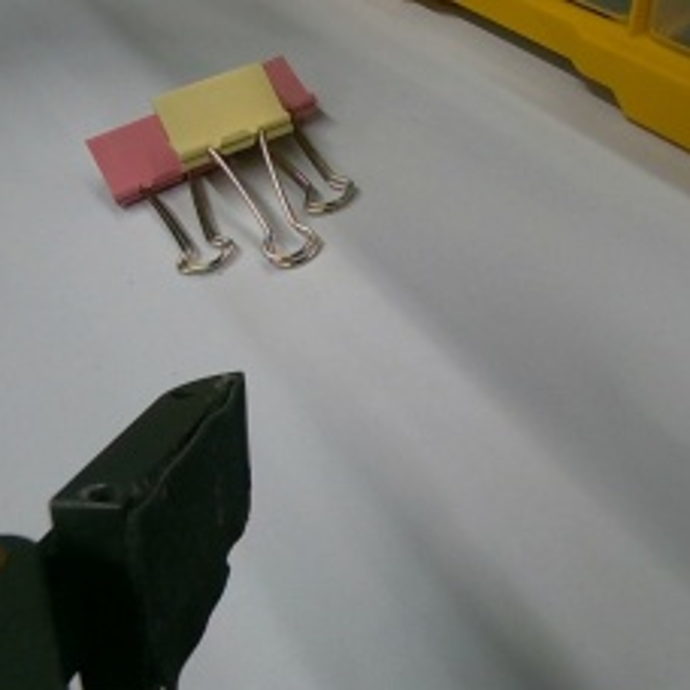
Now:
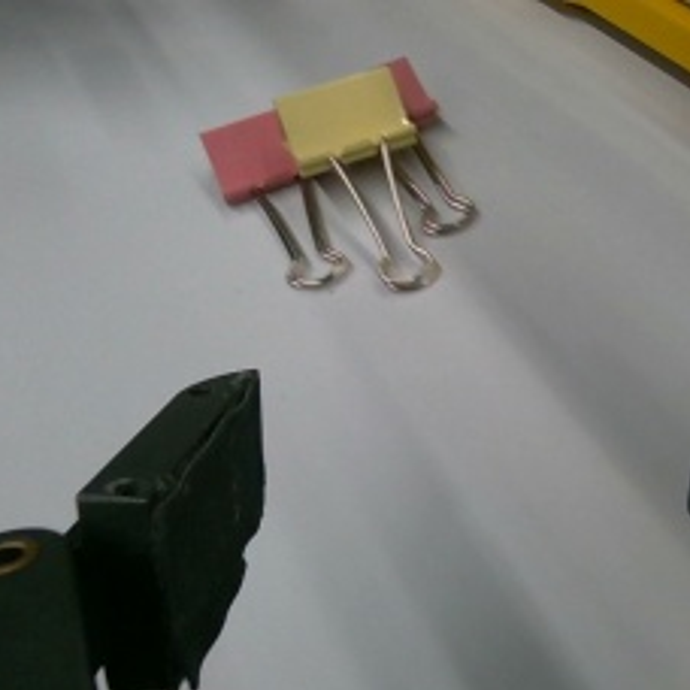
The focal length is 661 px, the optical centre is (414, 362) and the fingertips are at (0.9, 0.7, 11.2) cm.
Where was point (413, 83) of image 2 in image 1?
[290, 78]
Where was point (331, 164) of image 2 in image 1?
[211, 156]
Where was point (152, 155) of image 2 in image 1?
[41, 167]
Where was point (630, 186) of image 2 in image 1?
[499, 153]
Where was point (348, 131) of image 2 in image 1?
[225, 124]
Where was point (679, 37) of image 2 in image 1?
[534, 18]
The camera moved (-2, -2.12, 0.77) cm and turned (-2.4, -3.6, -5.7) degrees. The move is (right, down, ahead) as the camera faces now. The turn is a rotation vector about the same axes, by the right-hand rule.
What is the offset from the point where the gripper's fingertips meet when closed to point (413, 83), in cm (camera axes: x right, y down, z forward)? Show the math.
In image 1: (290, 78)
Lens distortion: small
Without the rotation = (290, 78) rotated by (2.4, 3.6, 5.7) degrees = (361, 38)
Shift in x = 361 - 413 = -52 px
Pixels from centre = 361 - 414 = -53 px
Depth = (focal length * move right - pixels from centre * move ahead) / shift = (661 * (-2) - (-53) * 0.77) / (-52) = (-1322 - (-40.81)) / (-52) = -1281.19 / (-52) = 24.6 cm
Right of the camera = (x - centre x) * depth / focal length = (413 - 414) * 24.6 / 661 = 0.0 cm
Down from the camera = (y - centre y) * depth / focal length = (83 - 362) * 24.6 / 661 = -10.4 cm
From the fingertips = (right, down, depth) - fingertips = (0.0, -10.4, 24.6) - (0.9, 0.7, 11.2) = (-0.9, -11.1, 13.4) cm
Would closing now pinch that exact spot? no
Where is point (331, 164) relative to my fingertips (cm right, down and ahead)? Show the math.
In image 1: (211, 156)
Lens distortion: small
Without the rotation = (211, 156) rotated by (2.4, 3.6, 5.7) degrees = (276, 112)
Shift in x = 276 - 331 = -55 px
Pixels from centre = 276 - 414 = -138 px
Depth = (focal length * move right - pixels from centre * move ahead) / shift = (661 * (-2) - (-138) * 0.77) / (-55) = (-1322 - (-106.26)) / (-55) = -1215.74 / (-55) = 22.1 cm
Right of the camera = (x - centre x) * depth / focal length = (331 - 414) * 22.1 / 661 = -2.8 cm
Down from the camera = (y - centre y) * depth / focal length = (164 - 362) * 22.1 / 661 = -6.6 cm
From the fingertips = (right, down, depth) - fingertips = (-2.8, -6.6, 22.1) - (0.9, 0.7, 11.2) = (-3.7, -7.3, 10.9) cm
Would closing now pinch that exact spot? no
